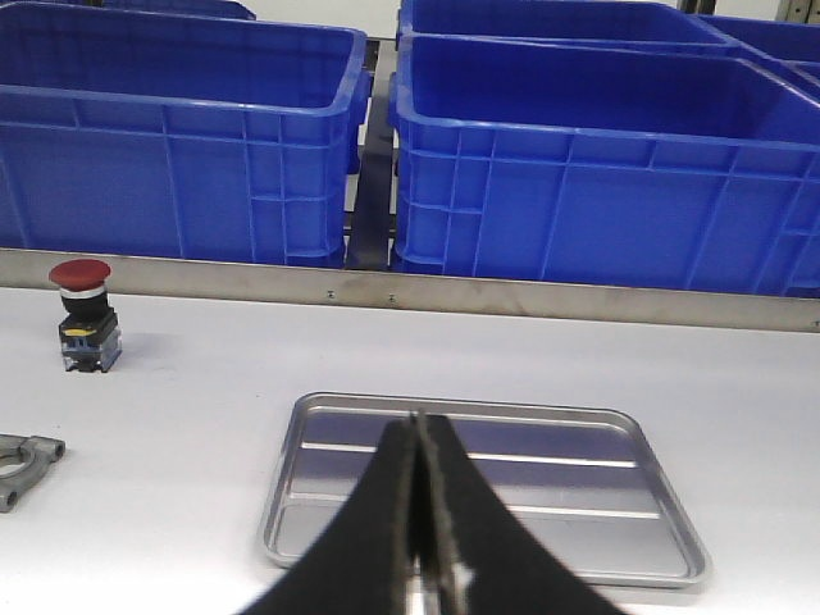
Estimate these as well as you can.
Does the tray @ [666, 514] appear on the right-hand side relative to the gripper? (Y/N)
Y
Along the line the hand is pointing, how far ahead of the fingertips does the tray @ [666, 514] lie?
~20.5 cm
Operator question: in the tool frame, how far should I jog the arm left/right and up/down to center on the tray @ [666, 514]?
right by 14.7 cm / down by 18.0 cm
